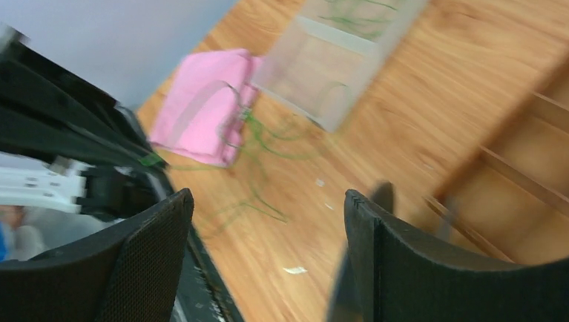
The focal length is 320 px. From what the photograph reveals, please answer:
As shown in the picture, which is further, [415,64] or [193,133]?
[193,133]

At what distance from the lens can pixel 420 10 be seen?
0.515 meters

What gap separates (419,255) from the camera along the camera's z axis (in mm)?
74

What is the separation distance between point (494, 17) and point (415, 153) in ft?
0.765

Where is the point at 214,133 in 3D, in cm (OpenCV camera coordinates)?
(-13.1, -5.1, 59.8)

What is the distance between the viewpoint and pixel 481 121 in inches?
16.77

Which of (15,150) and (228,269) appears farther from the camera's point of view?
(228,269)

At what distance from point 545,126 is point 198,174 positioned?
54.5 cm

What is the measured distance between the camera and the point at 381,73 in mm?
515

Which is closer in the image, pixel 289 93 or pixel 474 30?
pixel 474 30

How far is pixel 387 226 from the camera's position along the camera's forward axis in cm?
9.8

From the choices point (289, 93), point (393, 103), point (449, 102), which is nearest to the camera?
point (449, 102)

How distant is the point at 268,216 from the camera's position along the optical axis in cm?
52.5

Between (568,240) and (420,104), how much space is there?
0.235 m

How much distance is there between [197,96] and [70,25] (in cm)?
28.7

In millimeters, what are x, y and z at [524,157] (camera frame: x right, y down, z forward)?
(293, -4, 389)

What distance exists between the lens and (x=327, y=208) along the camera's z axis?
0.485 m

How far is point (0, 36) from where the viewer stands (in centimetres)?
58.1

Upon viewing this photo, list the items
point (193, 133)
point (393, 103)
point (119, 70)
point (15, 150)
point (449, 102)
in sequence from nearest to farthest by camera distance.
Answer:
point (15, 150) < point (449, 102) < point (393, 103) < point (193, 133) < point (119, 70)

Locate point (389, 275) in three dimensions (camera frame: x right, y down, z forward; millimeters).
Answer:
(30, 33, 92)

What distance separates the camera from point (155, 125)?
700 mm

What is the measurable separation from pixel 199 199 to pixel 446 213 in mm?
419

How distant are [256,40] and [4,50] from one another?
0.520m
